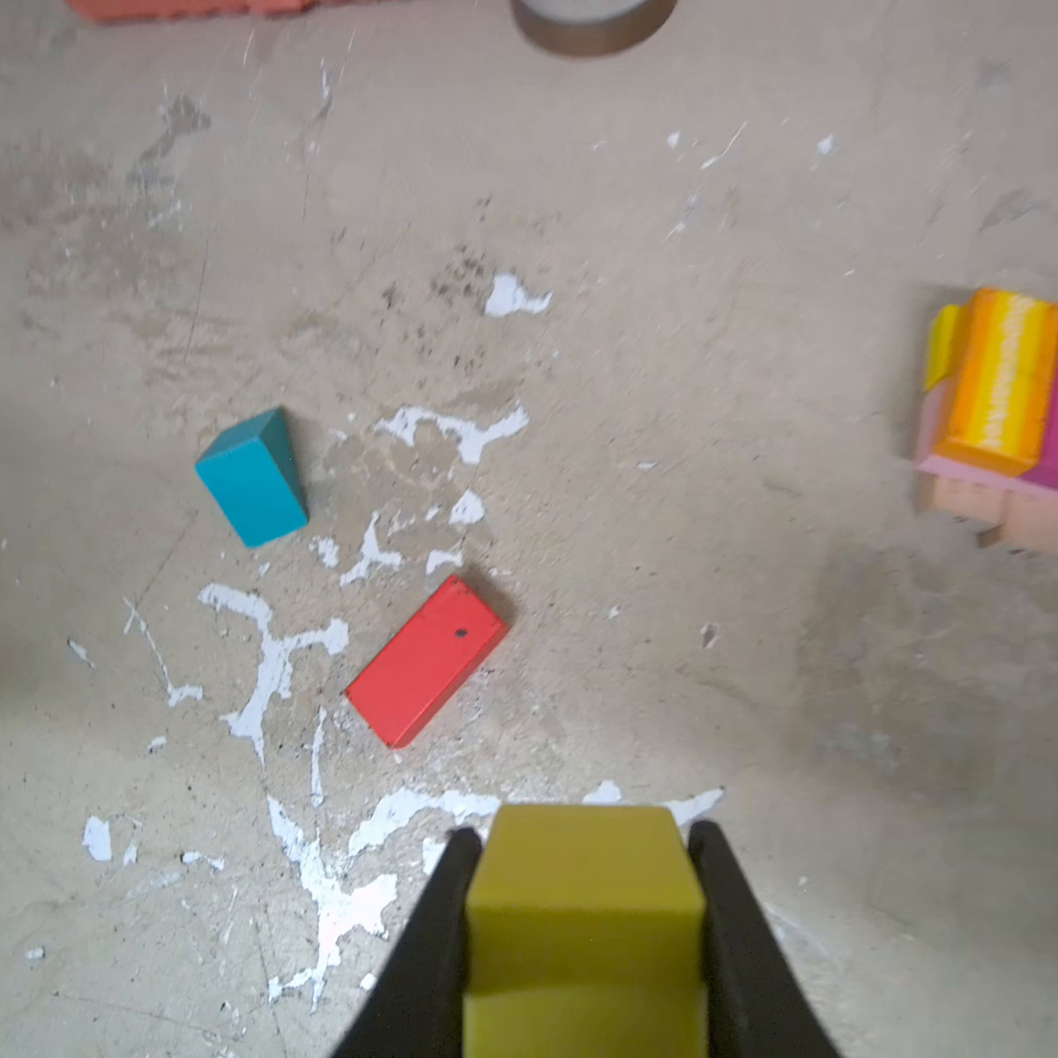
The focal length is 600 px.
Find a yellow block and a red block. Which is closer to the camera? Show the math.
Yellow block: at (999, 406), depth ≈ 19.7 cm
Red block: at (428, 659), depth ≈ 22.7 cm
Comparison: 19.7 < 22.7
Answer: yellow block
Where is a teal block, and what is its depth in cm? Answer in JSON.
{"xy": [247, 468], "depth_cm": 24.6}
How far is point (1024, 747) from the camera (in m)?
0.212
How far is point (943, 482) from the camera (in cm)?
22.3
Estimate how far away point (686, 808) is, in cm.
21.8
